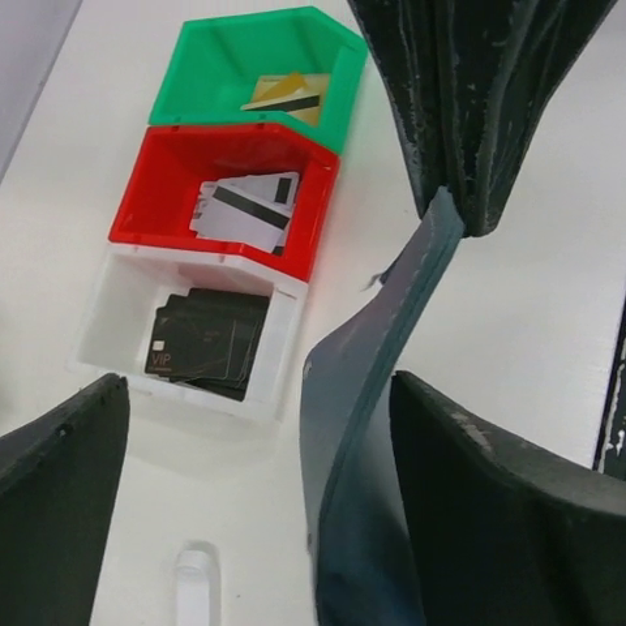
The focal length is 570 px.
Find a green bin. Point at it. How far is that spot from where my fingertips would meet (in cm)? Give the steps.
Where the fingertips would meet: pixel (257, 385), depth ≈ 14.9 cm
Green bin: pixel (238, 48), depth ≈ 56.4 cm
Ahead = object depth − fingertip depth = 56.4 − 14.9 = 41.5 cm
Right of the fingertips ≈ -2.5 cm
Down from the fingertips ≈ -28.5 cm
Total distance = √(ahead² + right² + down²) = √(41.5² + (-2.5)² + (-28.5)²) = 50.4 cm
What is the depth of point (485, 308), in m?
0.434
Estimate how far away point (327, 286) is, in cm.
49.3
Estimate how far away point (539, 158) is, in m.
0.454
